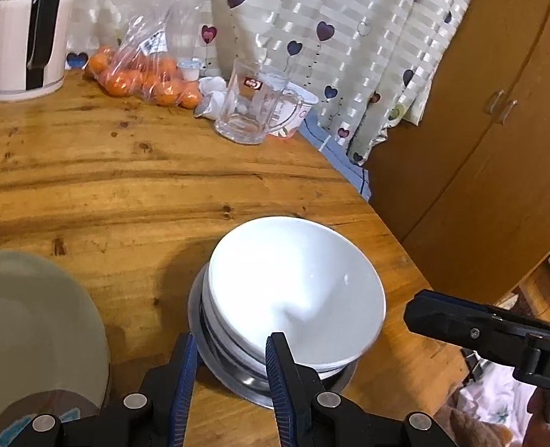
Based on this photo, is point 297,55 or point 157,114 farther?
point 297,55

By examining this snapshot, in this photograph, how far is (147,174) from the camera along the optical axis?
1.036ft

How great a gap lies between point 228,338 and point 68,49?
2.082 ft

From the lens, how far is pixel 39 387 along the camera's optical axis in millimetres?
111

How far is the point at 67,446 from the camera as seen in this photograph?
0.047 metres

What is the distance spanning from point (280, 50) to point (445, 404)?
843mm

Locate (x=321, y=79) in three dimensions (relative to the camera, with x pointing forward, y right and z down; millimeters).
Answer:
(932, 166, -476)

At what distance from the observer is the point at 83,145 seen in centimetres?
31.0

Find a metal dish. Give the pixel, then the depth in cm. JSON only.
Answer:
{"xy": [231, 369], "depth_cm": 15.4}

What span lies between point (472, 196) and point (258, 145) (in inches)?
30.73

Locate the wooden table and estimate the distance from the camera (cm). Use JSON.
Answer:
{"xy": [111, 189], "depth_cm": 27.6}

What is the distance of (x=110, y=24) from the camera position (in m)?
0.455

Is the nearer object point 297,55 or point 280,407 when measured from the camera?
point 280,407

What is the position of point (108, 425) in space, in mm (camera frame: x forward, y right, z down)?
(55, -40, 49)

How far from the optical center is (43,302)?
0.469ft

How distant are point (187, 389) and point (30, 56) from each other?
19.95 inches

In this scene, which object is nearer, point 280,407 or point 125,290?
point 280,407

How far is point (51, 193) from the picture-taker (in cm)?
23.8

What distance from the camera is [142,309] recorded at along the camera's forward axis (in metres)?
0.202
